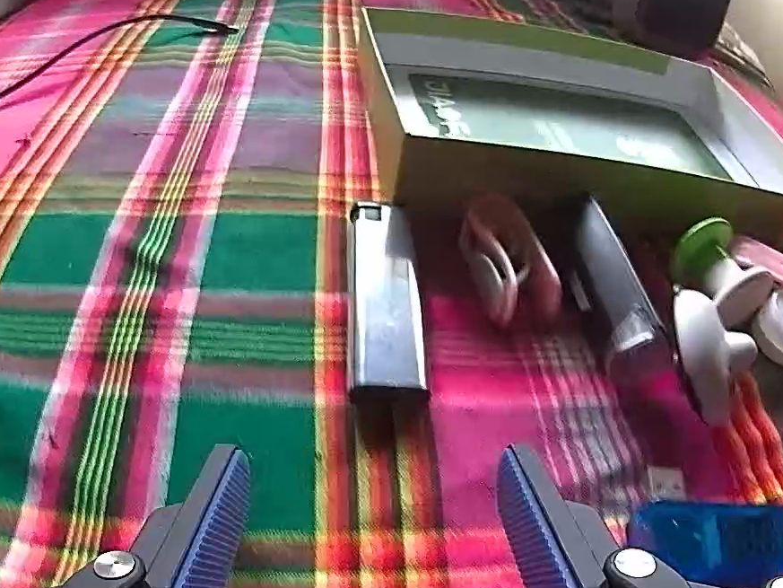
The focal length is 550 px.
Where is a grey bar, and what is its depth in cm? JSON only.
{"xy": [385, 305], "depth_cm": 16.0}
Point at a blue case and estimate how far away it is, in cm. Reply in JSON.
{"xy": [714, 542], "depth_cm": 11.4}
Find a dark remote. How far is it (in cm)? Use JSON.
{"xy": [614, 276], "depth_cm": 16.0}
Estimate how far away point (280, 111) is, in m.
0.246
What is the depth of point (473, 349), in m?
0.165
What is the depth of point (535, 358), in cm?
16.6
